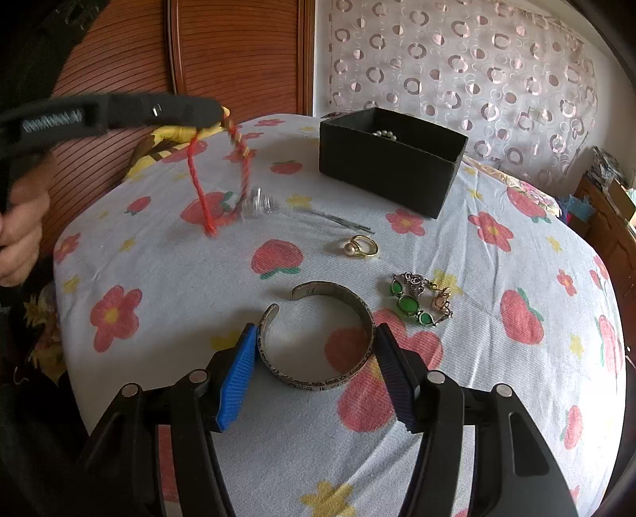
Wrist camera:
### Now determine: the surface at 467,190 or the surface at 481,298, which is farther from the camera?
the surface at 467,190

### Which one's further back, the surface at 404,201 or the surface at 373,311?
the surface at 404,201

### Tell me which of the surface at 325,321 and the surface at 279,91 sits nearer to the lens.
the surface at 325,321

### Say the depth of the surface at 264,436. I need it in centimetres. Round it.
9 centimetres

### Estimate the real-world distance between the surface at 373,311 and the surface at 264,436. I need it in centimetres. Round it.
9 centimetres

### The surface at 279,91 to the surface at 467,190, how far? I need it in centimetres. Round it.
110 centimetres

